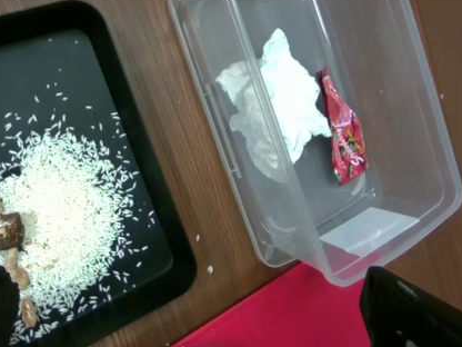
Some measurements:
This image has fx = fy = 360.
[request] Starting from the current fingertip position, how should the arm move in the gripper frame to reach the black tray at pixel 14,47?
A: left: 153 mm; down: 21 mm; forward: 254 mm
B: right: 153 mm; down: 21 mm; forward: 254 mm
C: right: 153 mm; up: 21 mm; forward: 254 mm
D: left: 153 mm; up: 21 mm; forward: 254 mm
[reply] D
